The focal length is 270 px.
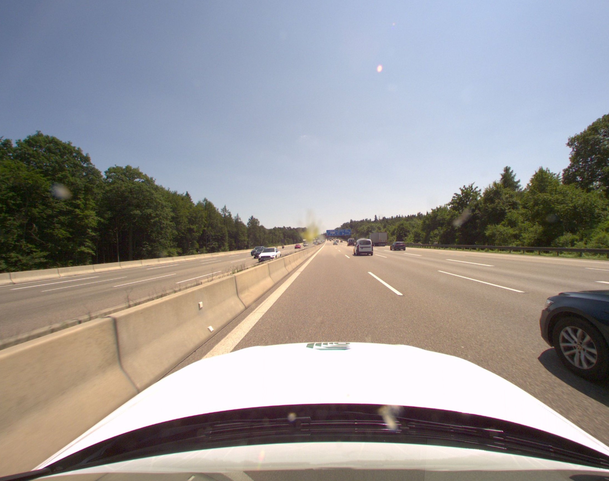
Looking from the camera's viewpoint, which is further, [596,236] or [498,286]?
[596,236]

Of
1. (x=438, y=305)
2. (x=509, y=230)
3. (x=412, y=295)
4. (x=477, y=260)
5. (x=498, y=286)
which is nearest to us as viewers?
(x=438, y=305)

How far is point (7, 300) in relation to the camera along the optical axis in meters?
12.9

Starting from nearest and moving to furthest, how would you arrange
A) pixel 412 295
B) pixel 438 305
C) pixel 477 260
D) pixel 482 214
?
pixel 438 305
pixel 412 295
pixel 477 260
pixel 482 214

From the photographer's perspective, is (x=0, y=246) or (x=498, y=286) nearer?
(x=498, y=286)

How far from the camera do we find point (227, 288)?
19.2ft

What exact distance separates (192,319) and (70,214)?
228 ft

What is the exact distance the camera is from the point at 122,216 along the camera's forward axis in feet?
204

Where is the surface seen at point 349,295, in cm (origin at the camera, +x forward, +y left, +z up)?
(762, -132, -156)

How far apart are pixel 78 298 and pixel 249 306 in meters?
9.48

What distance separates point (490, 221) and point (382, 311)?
146 ft

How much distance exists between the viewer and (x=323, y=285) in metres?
9.40

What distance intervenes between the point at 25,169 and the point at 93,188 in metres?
9.46

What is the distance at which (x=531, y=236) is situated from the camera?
98.4 ft

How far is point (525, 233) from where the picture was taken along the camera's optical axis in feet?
103

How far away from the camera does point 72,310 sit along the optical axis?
914 cm

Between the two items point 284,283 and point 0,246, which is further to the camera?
point 0,246

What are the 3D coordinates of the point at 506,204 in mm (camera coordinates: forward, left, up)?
(39305, -31655, 5531)

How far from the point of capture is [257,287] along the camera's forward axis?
7.96 metres

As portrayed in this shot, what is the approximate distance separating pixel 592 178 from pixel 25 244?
88.7m

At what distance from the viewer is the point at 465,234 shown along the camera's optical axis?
47.0 m

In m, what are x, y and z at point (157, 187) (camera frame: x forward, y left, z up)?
(69.27, 35.65, 12.85)

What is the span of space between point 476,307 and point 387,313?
214cm
